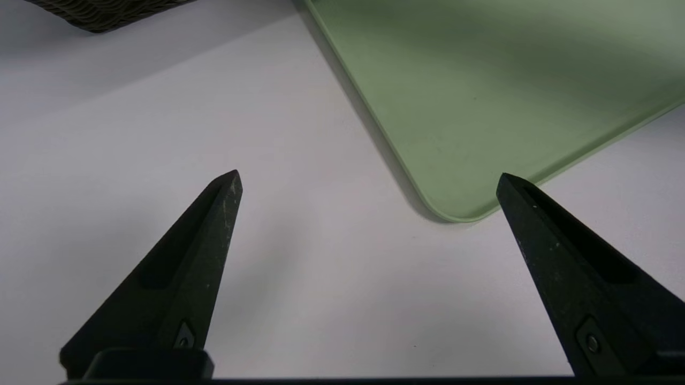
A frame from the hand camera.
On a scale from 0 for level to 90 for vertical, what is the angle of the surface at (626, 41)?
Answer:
roughly 1 deg
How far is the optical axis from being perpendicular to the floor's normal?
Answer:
roughly 76 deg
